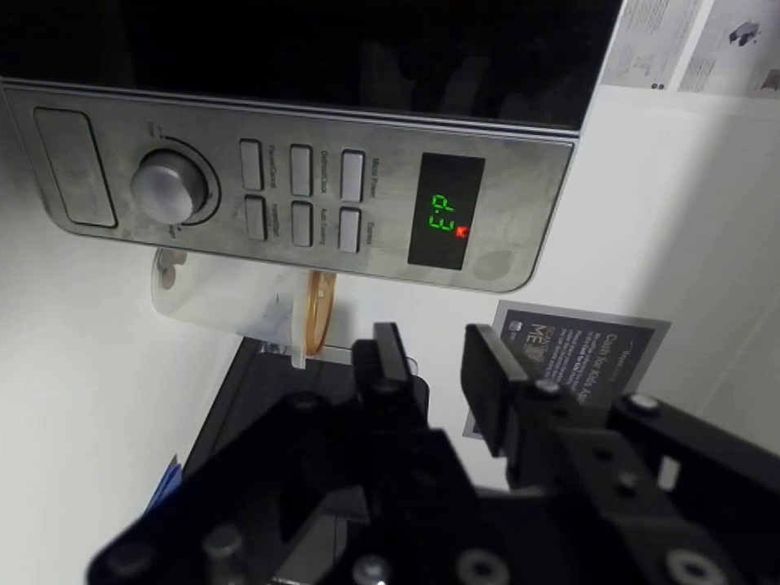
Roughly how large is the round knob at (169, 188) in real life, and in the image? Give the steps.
Real span ≈ 3.0 cm
Edges: (139, 168), (201, 209)
Span in pixels = sqrt((201 - 139)^2 + (209 - 168)^2) = 74 px
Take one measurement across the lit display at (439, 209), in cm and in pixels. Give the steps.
Real span ≈ 2.4 cm
Edges: (415, 206), (474, 215)
Span in pixels = sqrt((474 - 415)^2 + (215 - 206)^2) = 60 px
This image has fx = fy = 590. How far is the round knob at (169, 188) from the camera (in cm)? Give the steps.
Depth = focal length * real span / span in pixels = 590 * 3.0 / 74 = 23.9 cm
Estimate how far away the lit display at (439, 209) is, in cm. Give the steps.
Depth = focal length * real span / span in pixels = 590 * 2.4 / 60 = 23.6 cm
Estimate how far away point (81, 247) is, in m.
0.368
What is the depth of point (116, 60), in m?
0.229
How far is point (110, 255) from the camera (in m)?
0.401
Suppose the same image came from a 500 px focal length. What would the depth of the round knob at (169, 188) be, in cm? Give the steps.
Depth = focal length * real span / span in pixels = 500 * 3.0 / 74 = 20.3 cm
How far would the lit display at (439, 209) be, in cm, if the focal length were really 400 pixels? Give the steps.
Depth = focal length * real span / span in pixels = 400 * 2.4 / 60 = 16.0 cm
